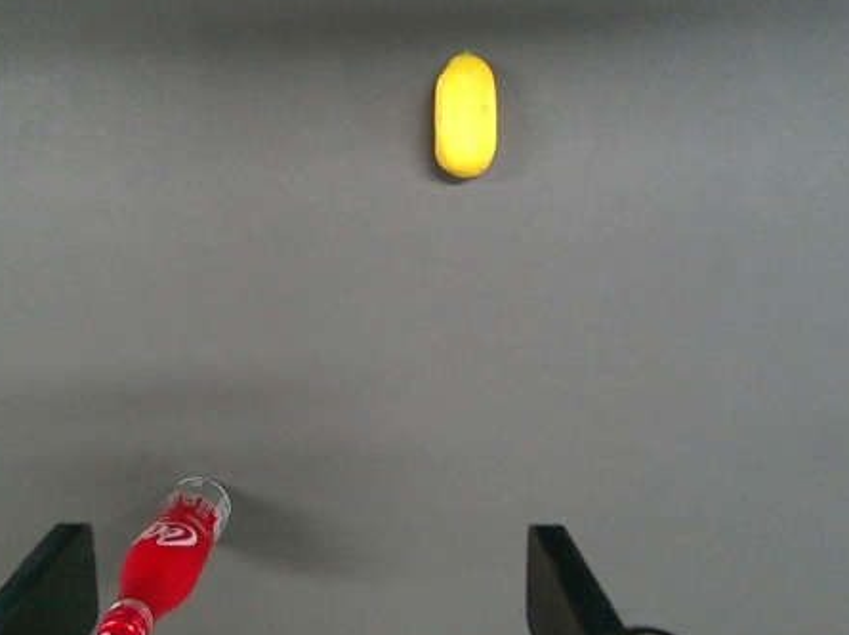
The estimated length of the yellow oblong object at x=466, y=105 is 0.086 m.
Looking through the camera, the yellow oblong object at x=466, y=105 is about 0.508 m away.
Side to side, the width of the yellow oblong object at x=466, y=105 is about 0.041 m.
